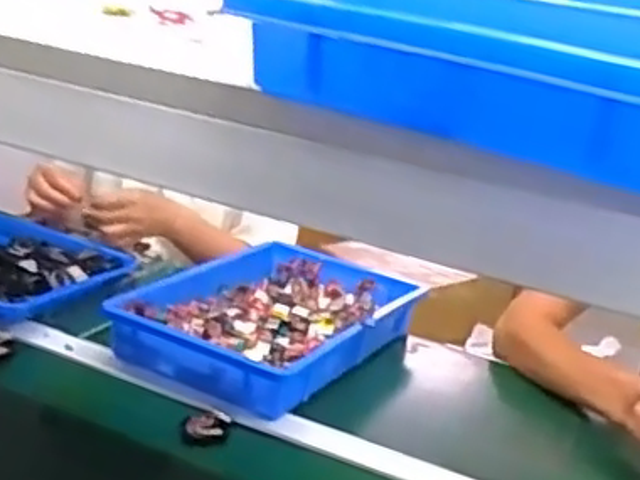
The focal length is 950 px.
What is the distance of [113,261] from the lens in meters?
1.234

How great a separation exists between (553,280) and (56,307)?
0.735 metres

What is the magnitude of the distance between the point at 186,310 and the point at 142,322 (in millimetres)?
90

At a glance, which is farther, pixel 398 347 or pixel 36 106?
pixel 398 347

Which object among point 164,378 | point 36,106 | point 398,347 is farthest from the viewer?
point 398,347

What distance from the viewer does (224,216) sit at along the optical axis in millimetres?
1395

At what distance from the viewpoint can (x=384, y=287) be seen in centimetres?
121.3

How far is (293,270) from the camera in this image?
4.088ft

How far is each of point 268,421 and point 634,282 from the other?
0.537 metres

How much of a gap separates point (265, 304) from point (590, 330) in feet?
2.939

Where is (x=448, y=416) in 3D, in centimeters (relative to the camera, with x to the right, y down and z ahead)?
(14.7, 20.3, 108.2)

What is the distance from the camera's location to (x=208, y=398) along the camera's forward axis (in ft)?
3.267

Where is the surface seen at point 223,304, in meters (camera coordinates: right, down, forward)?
(-0.115, 0.076, 1.124)

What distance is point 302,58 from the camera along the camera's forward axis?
1.233 ft

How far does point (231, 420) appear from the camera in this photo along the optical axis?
0.918 meters

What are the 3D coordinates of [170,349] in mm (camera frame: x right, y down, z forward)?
(-158, 116, 999)

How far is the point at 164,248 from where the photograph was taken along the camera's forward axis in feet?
4.299

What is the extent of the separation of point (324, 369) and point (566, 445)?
0.274 metres

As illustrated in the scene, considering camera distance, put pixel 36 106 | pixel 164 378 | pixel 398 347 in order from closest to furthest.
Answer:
pixel 36 106, pixel 164 378, pixel 398 347

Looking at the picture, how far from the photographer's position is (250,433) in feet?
2.923

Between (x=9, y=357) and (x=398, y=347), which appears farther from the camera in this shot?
(x=398, y=347)

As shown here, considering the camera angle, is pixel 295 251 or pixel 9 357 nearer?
pixel 9 357

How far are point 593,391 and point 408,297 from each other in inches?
10.41
